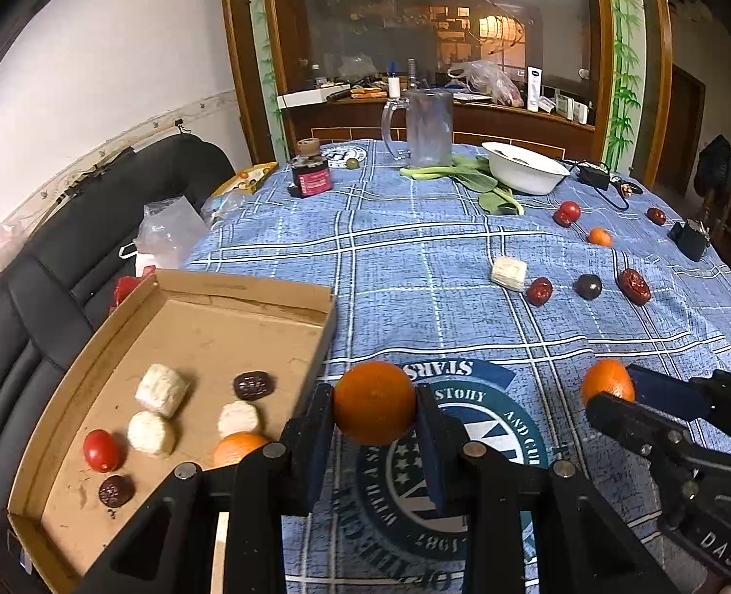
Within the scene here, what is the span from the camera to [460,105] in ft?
2.642

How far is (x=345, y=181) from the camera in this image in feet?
1.583

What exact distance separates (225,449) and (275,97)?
1554 mm

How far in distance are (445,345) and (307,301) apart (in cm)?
11.0

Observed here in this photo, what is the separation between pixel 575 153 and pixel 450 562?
115.1 centimetres

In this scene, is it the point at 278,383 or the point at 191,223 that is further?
the point at 191,223

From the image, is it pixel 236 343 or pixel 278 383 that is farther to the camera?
pixel 236 343

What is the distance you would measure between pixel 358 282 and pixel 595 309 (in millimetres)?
235

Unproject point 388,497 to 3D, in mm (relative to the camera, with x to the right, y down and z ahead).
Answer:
(12, 112, 142)

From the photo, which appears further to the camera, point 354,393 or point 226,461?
point 226,461

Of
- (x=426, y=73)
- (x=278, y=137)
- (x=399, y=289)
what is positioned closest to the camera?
(x=399, y=289)

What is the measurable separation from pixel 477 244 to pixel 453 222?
0.035m

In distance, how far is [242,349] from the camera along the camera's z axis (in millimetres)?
225

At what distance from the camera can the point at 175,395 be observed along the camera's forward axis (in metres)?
0.168

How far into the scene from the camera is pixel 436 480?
7.0 centimetres

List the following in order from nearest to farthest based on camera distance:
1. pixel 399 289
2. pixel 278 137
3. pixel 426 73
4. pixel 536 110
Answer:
pixel 399 289, pixel 536 110, pixel 426 73, pixel 278 137

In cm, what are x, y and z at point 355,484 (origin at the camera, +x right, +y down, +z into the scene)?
(-0.6, 10.7, 14.8)

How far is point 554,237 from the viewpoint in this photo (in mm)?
274

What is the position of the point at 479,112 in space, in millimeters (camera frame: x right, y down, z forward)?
(366, -609, 800)

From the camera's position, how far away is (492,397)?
0.183 meters

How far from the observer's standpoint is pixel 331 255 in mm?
321

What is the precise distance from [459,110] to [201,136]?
3.929ft

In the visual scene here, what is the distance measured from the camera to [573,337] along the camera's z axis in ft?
0.671
